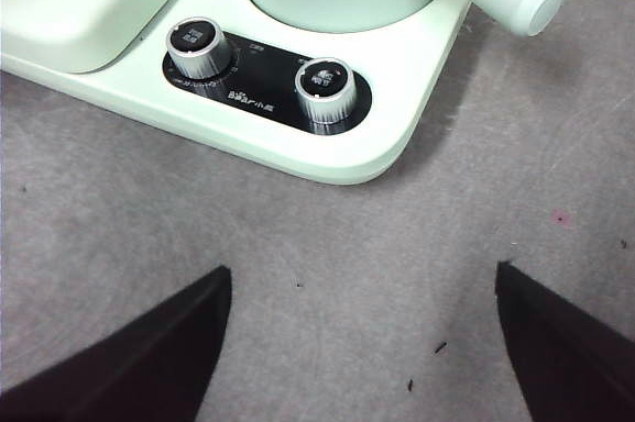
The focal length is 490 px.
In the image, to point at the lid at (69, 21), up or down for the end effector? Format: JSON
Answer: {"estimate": "up"}
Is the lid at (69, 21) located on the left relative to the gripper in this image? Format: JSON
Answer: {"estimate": true}
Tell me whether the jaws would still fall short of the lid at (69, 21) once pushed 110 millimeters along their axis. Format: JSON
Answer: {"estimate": true}
